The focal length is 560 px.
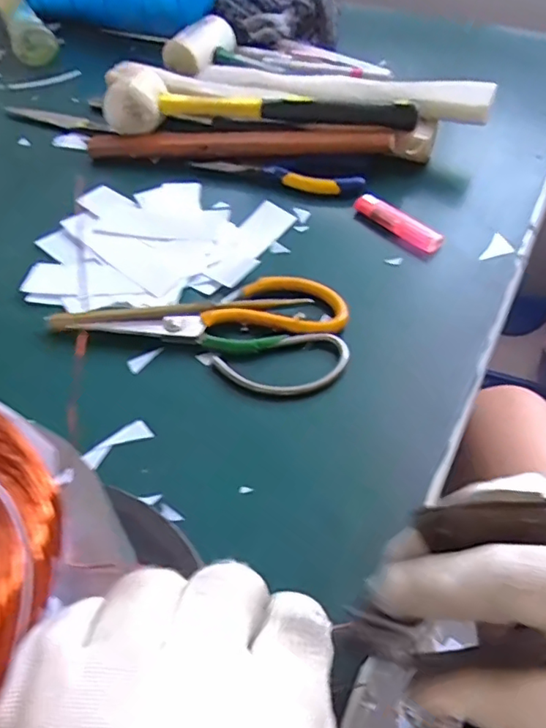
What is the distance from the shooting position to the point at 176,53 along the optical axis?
0.61m

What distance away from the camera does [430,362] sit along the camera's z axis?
0.38 meters

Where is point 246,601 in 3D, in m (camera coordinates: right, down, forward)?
(-0.007, 0.064, 0.151)

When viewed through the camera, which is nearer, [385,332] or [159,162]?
[385,332]

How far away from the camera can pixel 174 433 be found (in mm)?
342

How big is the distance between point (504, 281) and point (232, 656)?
0.36 metres

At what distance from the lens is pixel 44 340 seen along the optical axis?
0.39 metres

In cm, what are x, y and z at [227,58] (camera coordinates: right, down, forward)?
(-4.9, -33.0, 60.8)

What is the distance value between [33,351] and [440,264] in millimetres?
304

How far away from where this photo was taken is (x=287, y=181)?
0.49 m

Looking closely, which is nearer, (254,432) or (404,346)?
(254,432)

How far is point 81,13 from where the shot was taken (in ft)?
2.42

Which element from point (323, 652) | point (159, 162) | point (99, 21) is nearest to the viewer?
point (323, 652)

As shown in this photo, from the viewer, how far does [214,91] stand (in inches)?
21.86

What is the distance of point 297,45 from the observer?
677mm

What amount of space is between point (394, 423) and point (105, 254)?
26.1cm

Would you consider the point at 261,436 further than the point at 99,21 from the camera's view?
No

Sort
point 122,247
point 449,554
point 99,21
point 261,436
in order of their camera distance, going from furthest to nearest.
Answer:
1. point 99,21
2. point 122,247
3. point 261,436
4. point 449,554

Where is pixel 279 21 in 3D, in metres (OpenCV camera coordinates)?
(0.007, -0.411, 0.674)

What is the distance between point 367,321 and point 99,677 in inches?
12.15

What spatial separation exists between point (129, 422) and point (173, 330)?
0.07m

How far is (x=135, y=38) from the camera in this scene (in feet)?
2.35

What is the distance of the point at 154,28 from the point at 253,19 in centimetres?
14.5
